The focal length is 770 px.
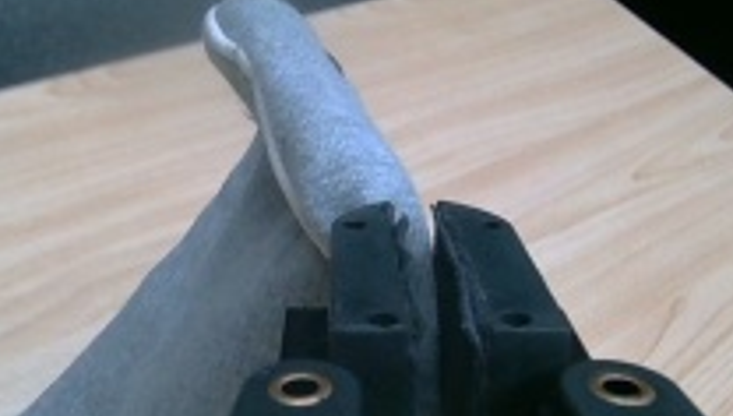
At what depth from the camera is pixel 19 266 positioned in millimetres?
280

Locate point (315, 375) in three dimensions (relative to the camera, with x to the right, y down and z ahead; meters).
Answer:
(-0.005, 0.016, 0.071)

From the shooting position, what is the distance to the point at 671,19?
103.8cm

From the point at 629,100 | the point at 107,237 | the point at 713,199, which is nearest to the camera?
the point at 107,237

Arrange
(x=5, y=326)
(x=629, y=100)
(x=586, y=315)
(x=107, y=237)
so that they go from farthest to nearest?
(x=629, y=100)
(x=586, y=315)
(x=107, y=237)
(x=5, y=326)

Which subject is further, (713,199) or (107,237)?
(713,199)

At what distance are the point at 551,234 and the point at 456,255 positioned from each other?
0.263 m

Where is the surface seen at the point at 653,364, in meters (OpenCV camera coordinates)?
(0.115, 0.063, 0.310)

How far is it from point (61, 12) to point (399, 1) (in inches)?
44.01

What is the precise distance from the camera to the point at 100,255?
0.291 metres

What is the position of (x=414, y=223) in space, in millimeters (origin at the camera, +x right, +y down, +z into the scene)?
(6, 2, 102)

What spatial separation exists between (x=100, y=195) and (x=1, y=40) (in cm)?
114.4

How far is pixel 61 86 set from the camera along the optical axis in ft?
1.137

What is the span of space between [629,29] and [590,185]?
0.495ft

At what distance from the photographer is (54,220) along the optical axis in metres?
0.297

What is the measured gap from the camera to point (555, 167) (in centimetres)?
37.8

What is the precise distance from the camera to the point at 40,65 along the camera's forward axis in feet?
4.171

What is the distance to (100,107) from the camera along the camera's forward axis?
0.343 meters

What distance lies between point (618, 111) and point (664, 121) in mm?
26

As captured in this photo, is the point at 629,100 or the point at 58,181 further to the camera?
the point at 629,100

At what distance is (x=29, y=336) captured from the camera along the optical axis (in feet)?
0.859

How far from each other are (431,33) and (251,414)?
1.272 feet

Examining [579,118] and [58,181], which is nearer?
[58,181]
